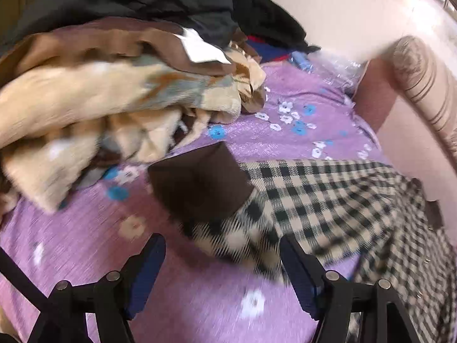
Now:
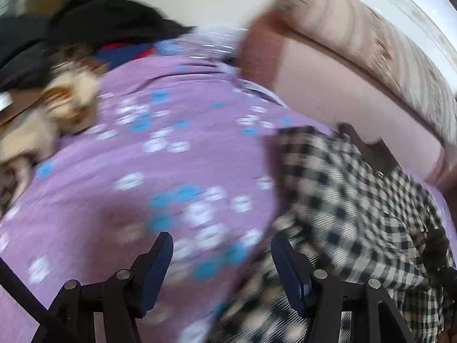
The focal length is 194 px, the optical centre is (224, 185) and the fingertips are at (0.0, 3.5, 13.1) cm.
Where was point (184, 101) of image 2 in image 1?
[324, 121]
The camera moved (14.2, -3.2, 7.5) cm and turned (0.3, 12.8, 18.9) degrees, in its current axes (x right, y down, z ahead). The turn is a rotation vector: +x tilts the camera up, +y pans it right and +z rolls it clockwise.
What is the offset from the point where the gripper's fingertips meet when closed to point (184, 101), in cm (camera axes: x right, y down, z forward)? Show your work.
Match in image 1: (324, 121)
Lens distortion: too large to triangulate
Estimated depth: about 30.1 cm
Right of the camera: about -6.8 cm
Down from the camera: about -14.2 cm
Offset = (right, down, depth) - fingertips = (-6.8, -14.2, 30.1) - (0.0, 3.5, 13.1) = (-6.8, -17.7, 17.0) cm
Would the fingertips close on that exact spot? no
